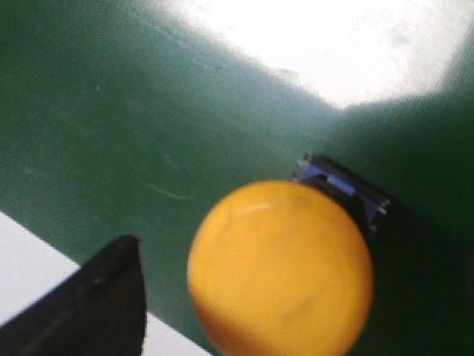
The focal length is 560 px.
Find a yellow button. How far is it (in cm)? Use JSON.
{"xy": [281, 270], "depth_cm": 10.4}
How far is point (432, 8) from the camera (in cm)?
17.9
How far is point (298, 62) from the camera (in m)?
0.19
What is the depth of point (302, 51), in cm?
18.6
